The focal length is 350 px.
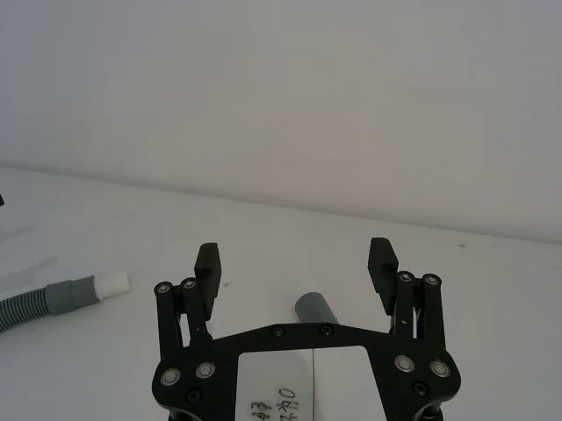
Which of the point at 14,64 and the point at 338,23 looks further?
the point at 14,64

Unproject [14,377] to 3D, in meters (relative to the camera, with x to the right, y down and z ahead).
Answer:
(-0.192, 0.120, 0.246)

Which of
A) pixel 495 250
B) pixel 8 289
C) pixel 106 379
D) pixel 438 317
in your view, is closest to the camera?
pixel 438 317

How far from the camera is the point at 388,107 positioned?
37.1 cm

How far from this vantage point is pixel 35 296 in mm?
278

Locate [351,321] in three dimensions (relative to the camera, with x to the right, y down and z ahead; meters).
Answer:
(0.060, 0.097, 0.299)

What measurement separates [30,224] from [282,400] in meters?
0.415

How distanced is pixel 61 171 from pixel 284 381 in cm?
55.0

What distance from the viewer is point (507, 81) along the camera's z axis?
335 millimetres

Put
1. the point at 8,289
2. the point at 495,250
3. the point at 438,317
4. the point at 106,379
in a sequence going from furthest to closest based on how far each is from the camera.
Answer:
the point at 495,250
the point at 8,289
the point at 106,379
the point at 438,317

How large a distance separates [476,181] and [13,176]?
0.617m

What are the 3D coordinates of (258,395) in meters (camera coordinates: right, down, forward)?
(-0.007, 0.055, 0.101)

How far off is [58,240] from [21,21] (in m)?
0.267

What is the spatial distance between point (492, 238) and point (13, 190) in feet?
2.018

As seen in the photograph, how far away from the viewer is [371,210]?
0.441 meters

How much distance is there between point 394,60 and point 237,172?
23.0cm

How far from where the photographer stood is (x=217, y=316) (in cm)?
29.7

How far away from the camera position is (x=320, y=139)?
0.408 meters

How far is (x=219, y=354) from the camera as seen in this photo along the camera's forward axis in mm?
112

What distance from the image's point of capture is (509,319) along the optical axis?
0.307 meters

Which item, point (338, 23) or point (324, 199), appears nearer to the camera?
point (338, 23)

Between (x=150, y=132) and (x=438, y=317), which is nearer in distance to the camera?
(x=438, y=317)

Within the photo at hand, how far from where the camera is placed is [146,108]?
440 millimetres
